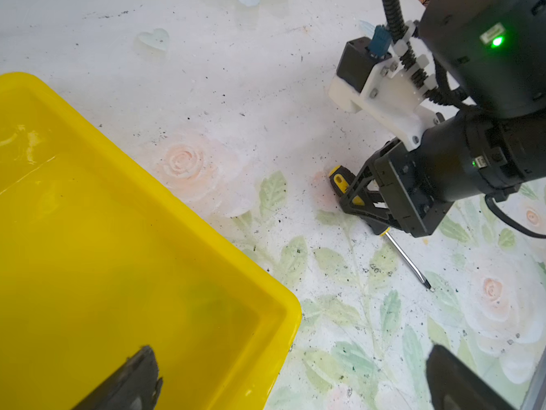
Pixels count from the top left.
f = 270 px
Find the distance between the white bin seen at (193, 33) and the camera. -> not in view
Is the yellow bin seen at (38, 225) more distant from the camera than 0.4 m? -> no
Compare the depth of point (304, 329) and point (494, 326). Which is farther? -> point (494, 326)
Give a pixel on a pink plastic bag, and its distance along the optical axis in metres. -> not in frame
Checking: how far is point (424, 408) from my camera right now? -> 0.233 m
